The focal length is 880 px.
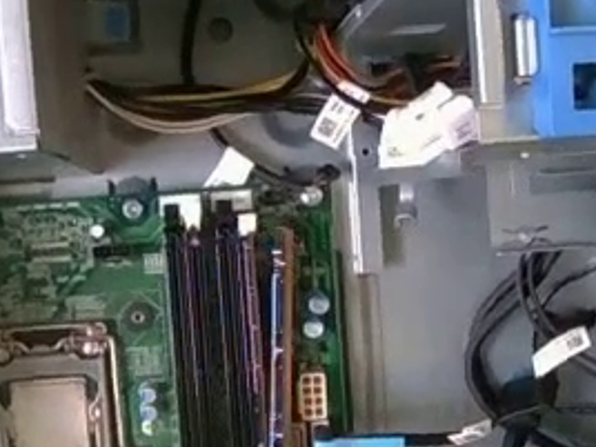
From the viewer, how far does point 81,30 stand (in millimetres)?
338

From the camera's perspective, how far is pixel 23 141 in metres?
0.206

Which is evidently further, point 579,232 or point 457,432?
point 457,432

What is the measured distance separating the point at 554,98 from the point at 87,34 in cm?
21.0

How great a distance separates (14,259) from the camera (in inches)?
13.54

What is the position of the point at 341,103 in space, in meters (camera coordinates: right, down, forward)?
(0.015, -0.044, 0.333)

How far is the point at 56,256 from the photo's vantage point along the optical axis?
0.346 metres

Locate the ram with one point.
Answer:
[283,365]

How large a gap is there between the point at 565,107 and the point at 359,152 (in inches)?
6.33

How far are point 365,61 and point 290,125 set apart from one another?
4.4cm

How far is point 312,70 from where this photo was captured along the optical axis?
362 mm

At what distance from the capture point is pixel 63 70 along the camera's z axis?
0.264 meters

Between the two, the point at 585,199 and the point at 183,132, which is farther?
the point at 183,132

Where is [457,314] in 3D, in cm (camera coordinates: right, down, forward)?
(6.8, 4.0, 38.6)

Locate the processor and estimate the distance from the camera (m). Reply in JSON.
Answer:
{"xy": [50, 428], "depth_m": 0.342}

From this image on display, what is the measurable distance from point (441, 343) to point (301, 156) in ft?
0.332

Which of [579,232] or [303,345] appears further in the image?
[303,345]

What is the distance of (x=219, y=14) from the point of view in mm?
363

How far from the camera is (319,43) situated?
0.323 meters
